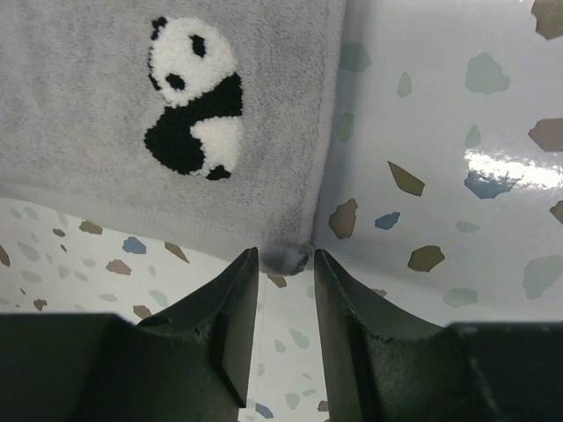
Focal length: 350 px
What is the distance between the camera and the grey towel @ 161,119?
Roughly 14.9 cm.
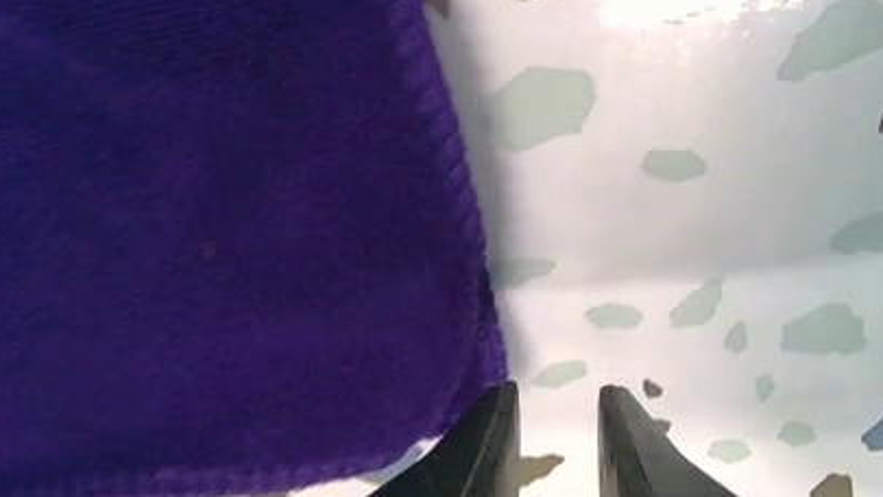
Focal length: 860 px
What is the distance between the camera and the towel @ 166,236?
Roughly 14.9 cm.
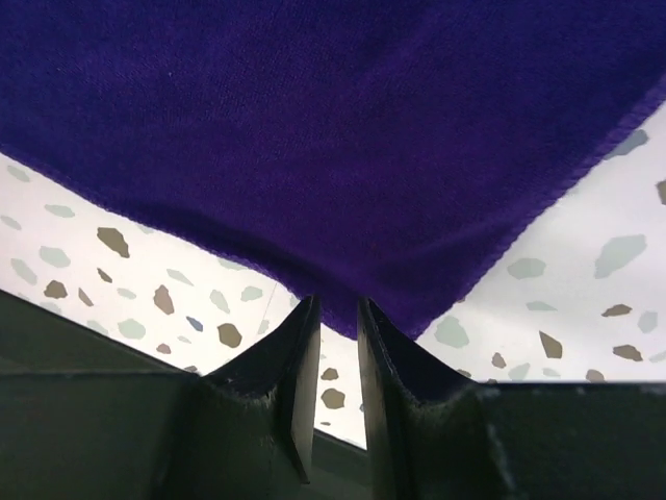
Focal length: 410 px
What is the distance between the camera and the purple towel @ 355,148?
Roughly 15.0 cm.
